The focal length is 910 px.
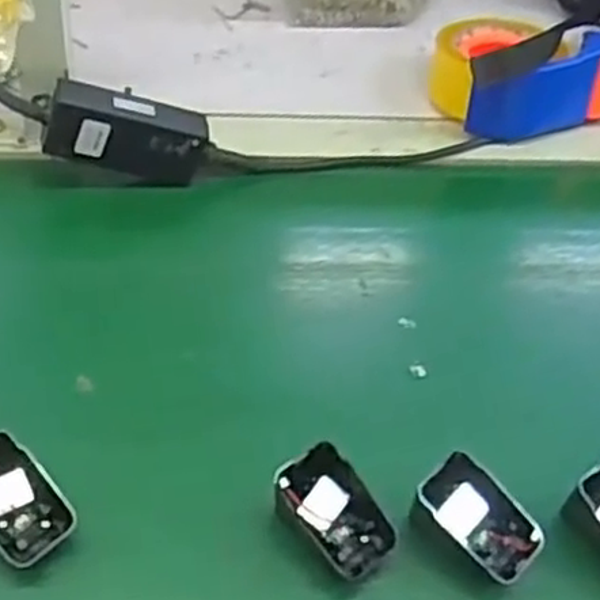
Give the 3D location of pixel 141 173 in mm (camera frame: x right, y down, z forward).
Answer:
(-118, -95, 675)

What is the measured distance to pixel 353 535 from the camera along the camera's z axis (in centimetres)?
50.0

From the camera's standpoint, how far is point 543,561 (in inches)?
20.37

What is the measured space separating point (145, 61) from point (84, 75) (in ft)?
0.190

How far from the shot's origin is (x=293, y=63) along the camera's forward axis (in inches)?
32.61

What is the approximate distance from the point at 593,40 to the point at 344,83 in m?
0.207

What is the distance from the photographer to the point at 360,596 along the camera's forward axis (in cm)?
49.6

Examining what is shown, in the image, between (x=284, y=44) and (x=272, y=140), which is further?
(x=284, y=44)

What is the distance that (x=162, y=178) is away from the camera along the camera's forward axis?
68.2cm

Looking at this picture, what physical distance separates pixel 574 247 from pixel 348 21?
31.4 centimetres

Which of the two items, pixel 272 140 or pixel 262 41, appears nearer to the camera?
pixel 272 140

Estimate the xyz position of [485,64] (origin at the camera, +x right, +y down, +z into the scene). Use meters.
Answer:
(0.141, -0.180, 0.712)

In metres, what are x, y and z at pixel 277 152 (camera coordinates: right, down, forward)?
(-0.018, -0.115, 0.714)

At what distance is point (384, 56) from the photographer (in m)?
0.839

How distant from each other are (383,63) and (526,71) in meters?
0.150

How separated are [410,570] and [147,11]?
1.891ft

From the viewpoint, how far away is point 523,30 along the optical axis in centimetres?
79.4

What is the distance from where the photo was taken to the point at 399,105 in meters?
0.795

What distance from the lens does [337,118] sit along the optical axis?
0.768 metres

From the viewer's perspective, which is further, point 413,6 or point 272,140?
point 413,6

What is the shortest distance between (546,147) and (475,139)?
2.35 inches
